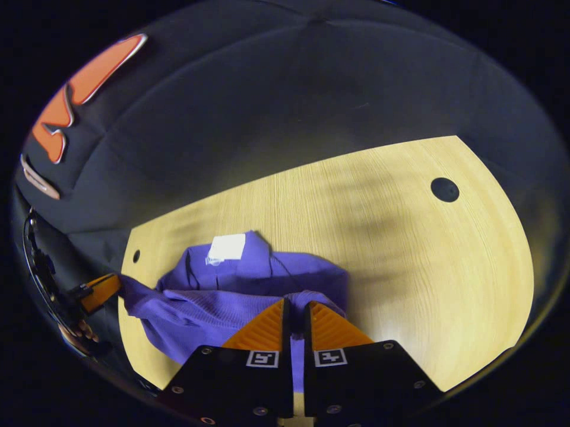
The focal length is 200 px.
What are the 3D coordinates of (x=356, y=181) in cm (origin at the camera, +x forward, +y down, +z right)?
(32.1, -6.5, 12.7)

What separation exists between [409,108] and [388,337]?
382 mm

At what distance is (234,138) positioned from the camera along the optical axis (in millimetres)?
271

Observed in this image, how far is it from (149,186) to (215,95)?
0.281 meters

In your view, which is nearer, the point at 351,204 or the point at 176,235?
the point at 351,204

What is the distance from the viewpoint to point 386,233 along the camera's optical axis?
24.9 centimetres

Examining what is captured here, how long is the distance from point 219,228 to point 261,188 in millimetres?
129

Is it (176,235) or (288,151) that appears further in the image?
(176,235)

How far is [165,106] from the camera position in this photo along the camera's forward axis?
17.6cm

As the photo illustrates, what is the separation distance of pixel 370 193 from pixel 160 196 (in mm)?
452

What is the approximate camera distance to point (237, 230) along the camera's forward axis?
36.1cm

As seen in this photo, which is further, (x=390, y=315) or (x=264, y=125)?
(x=264, y=125)

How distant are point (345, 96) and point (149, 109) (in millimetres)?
268

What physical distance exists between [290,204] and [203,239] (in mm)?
207

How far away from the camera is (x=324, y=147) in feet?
1.054

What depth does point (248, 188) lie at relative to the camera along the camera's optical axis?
0.419m

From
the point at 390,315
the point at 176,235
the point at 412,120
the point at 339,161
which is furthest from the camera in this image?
the point at 176,235

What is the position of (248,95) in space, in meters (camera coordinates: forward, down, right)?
(0.196, -0.169, -0.047)

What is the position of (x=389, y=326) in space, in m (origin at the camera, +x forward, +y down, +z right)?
(0.172, 0.159, 0.130)

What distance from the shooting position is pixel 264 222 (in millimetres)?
347

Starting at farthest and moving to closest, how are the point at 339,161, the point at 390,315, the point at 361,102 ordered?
the point at 339,161
the point at 361,102
the point at 390,315

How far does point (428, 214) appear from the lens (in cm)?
23.4

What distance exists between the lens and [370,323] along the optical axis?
0.186 m
